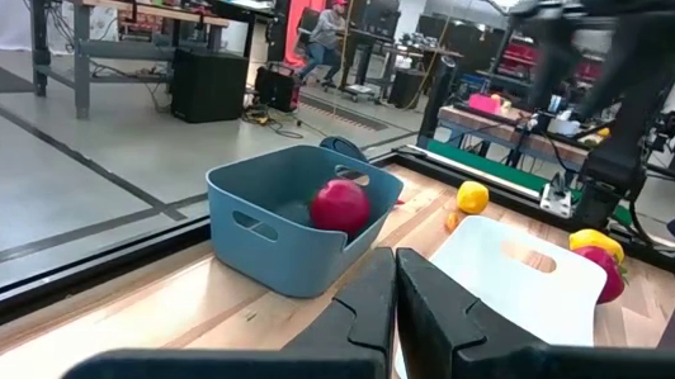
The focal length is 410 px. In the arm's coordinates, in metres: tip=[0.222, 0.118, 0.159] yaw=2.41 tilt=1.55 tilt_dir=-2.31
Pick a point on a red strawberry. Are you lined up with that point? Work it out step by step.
Red strawberry: at (340, 204)
Spot straight below the gripper: below the image
Offset right in the image ≈ -0.008 m
Offset up in the image ≈ 0.305 m
Image right, in the arm's axes = (cos(yaw), sin(yaw)) = (cos(2.41), sin(2.41)) = (-0.744, 0.668)
Image up, in the arm's axes = (-sin(yaw), cos(yaw)) = (-0.668, -0.744)
Move = offset right × image right + offset up × image up = -0.008 × (-0.744, 0.668) + 0.305 × (-0.668, -0.744) = (-0.198, -0.232) m
Goal = tip + move = (0.222, 0.118) + (-0.198, -0.232) = (0.024, -0.114) m
Length of the move = √((-0.198)² + (-0.232)²) = 0.305 m
Lined up (within 0.02 m)? 0.305 ≥ 0.02, so no
